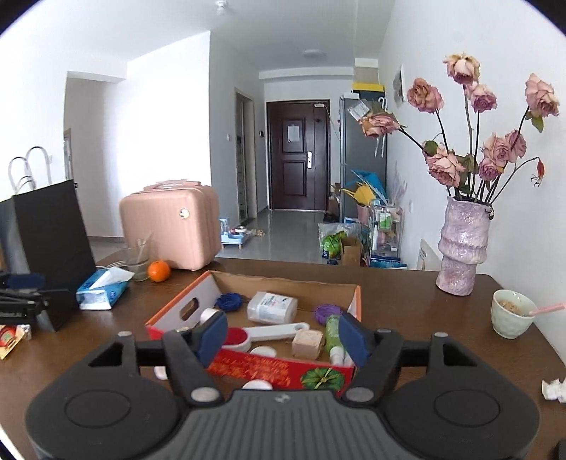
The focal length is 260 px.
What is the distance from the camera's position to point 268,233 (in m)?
3.696

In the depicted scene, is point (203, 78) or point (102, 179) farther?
point (102, 179)

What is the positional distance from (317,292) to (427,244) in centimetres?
115.9

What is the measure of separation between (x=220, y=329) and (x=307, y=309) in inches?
16.82

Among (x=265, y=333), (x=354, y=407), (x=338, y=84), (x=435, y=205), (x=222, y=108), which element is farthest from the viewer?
(x=338, y=84)

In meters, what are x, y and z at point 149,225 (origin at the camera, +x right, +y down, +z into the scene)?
(-0.384, -0.087, 0.680)

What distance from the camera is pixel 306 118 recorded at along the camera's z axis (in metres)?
4.287

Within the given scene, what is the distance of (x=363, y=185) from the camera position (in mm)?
2579

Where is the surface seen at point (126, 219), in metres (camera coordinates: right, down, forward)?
(-0.474, -0.109, 0.686)

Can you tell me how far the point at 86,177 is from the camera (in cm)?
310.0

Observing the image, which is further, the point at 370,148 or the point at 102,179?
the point at 102,179

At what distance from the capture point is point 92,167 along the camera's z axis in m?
3.033

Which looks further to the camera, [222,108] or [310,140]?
[310,140]

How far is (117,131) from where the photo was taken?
9.083 ft

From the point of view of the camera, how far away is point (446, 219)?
1.799 feet

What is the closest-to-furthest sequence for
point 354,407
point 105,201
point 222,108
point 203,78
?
point 354,407
point 203,78
point 222,108
point 105,201

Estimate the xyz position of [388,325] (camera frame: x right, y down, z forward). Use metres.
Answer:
(0.204, 0.136, 0.475)

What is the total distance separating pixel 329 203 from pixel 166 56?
3501 mm

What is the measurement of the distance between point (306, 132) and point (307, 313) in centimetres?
452.6

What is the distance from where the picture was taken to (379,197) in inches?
94.21

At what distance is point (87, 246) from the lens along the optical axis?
582 mm

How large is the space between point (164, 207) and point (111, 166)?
333.0 cm

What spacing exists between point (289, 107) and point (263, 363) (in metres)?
4.862
